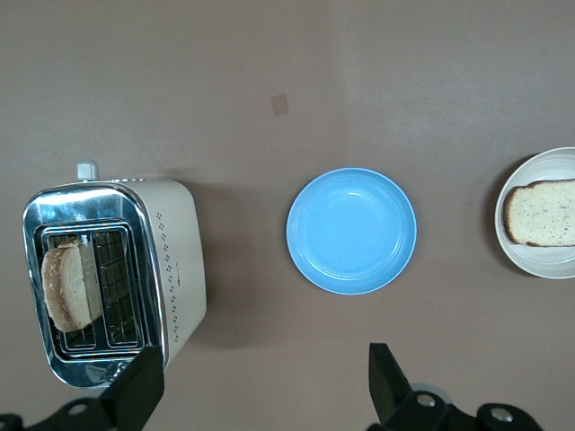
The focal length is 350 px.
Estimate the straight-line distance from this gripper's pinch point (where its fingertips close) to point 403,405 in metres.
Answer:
0.076

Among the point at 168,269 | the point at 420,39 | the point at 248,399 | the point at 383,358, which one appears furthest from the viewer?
the point at 248,399

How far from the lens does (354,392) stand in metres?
0.597

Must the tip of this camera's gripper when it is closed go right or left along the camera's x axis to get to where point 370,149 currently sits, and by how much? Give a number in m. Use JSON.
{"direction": "right", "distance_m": 0.135}

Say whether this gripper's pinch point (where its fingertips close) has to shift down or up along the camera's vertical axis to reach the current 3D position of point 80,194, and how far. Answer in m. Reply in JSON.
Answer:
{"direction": "up", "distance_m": 0.090}

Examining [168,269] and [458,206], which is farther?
[458,206]

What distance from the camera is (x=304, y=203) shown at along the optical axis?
1.782ft

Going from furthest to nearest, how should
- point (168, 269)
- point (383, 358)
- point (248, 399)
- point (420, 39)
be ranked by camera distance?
point (248, 399), point (420, 39), point (168, 269), point (383, 358)

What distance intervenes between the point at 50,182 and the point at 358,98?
20.56 inches

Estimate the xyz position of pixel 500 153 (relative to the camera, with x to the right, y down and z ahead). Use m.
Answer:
(0.324, -0.102, 0.531)

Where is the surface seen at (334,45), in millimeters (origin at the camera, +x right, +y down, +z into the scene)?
(67, -264, 524)

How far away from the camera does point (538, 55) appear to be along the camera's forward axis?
1.676ft

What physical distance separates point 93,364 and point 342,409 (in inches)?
16.09

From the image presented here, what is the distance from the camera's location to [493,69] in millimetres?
517

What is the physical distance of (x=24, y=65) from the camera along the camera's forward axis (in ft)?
1.813

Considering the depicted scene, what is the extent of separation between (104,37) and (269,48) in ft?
0.857

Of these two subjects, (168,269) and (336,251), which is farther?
(336,251)

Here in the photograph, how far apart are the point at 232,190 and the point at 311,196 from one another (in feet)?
0.420

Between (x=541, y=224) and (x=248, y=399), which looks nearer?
(x=541, y=224)

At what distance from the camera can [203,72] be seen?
539 millimetres

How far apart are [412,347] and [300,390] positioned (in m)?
0.206

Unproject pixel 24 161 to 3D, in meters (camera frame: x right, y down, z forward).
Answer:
(-0.442, -0.097, 0.573)

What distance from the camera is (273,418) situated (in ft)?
2.008

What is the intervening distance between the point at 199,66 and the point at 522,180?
0.526 metres

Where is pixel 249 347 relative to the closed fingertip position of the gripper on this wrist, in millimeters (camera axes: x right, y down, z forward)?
(-60, 157, 431)

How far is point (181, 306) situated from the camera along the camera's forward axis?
1.505 feet

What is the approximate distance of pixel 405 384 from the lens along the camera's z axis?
11.6cm
